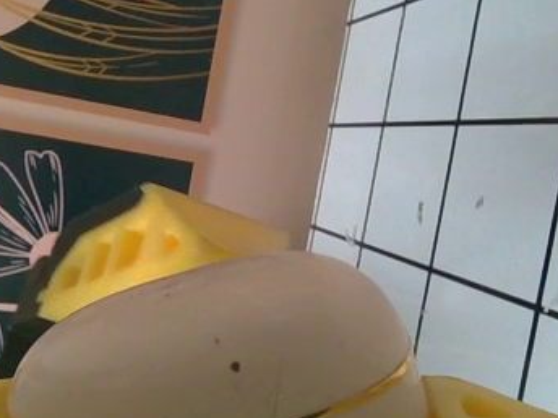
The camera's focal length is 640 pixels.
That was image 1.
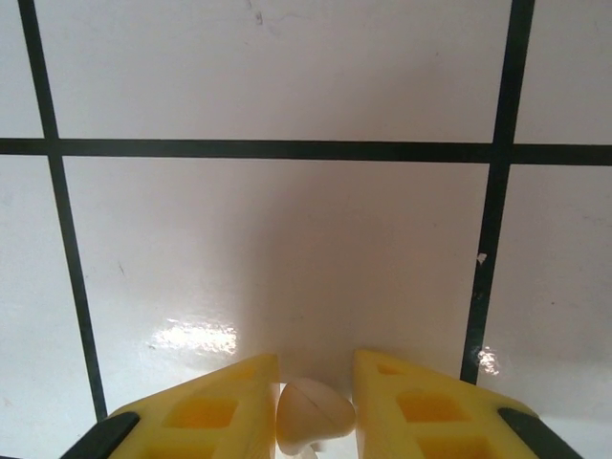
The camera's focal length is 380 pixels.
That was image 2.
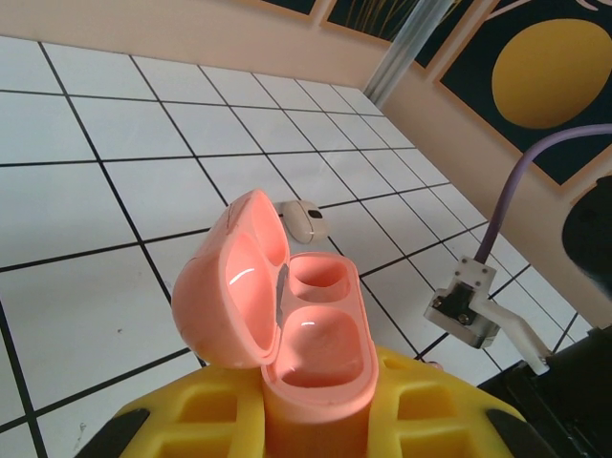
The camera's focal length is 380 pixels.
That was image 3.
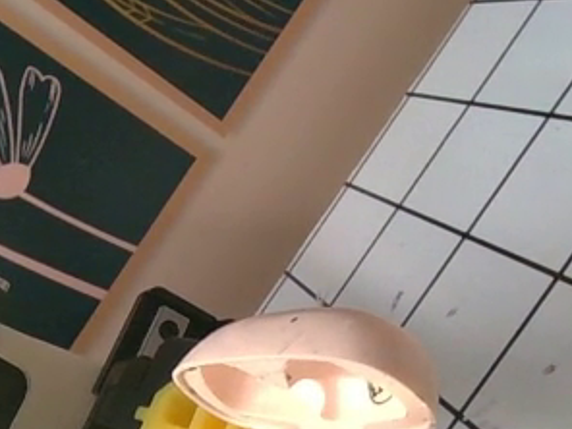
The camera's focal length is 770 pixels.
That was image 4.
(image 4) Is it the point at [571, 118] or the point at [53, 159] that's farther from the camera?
point at [53, 159]
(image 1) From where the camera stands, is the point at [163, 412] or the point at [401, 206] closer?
point at [163, 412]
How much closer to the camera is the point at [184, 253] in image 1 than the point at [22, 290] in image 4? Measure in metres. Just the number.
0.611
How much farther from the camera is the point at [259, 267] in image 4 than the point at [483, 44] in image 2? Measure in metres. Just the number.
0.722
